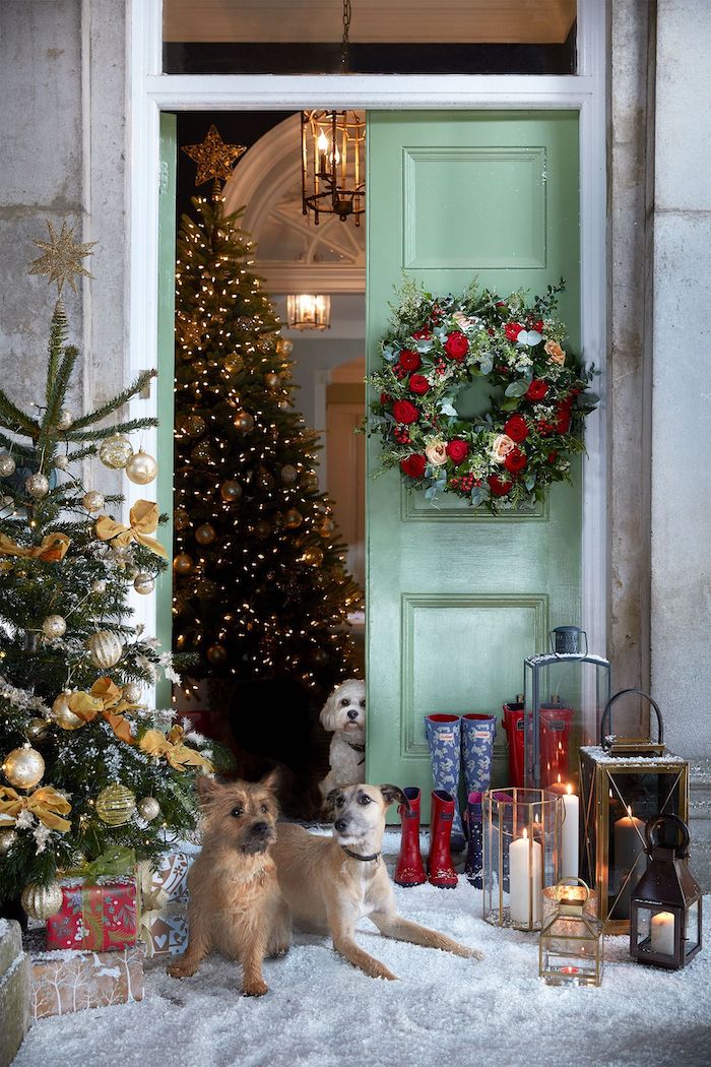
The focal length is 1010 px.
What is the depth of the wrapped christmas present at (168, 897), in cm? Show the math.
Endpoints: (173, 848), (164, 956)
True size ≈ 30.0 cm
Apparent size = √((173 − 164)² + (956 − 848)²) = 108 px
Depth = focal length × true size ÷ apparent size = 1010 × 30.0 ÷ 108 = 280.6 cm
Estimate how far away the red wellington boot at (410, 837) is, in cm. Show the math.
Endpoints: (410, 787), (409, 887)
True size ≈ 33.9 cm
Apparent size = √((410 − 409)² + (887 − 787)²) = 100 px
Depth = focal length × true size ÷ apparent size = 1010 × 33.9 ÷ 100 = 342.4 cm
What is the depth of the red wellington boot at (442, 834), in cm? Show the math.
Endpoints: (442, 791), (442, 889)
True size ≈ 32.7 cm
Apparent size = 889 − 791 = 98 px
Depth = focal length × true size ÷ apparent size = 1010 × 32.7 ÷ 98 = 337.0 cm
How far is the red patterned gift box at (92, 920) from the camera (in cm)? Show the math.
Endpoints: (46, 923), (139, 923)
True size ≈ 23.2 cm
Apparent size = 139 − 46 = 93 px
Depth = focal length × true size ÷ apparent size = 1010 × 23.2 ÷ 93 = 252.0 cm
